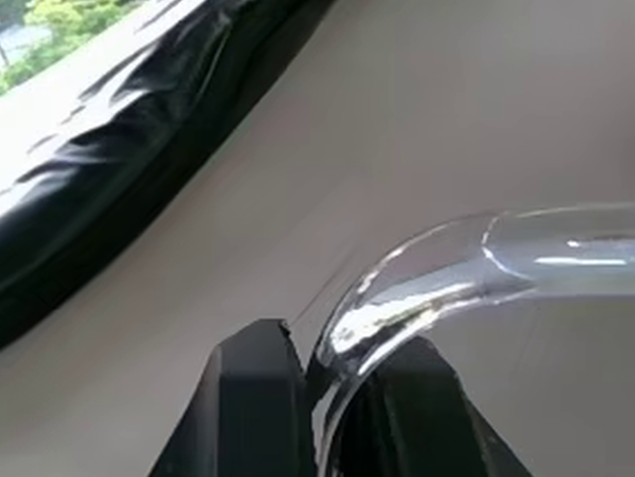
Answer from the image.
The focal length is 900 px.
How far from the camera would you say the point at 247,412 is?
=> Estimated at 7.2 centimeters.
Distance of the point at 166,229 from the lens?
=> 33.4 centimeters, roughly.
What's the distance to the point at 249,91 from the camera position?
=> Estimated at 41.1 centimeters.
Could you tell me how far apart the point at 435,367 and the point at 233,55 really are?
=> 34.0 centimeters
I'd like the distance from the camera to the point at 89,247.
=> The depth is 32.7 centimeters.
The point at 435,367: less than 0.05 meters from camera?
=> No.
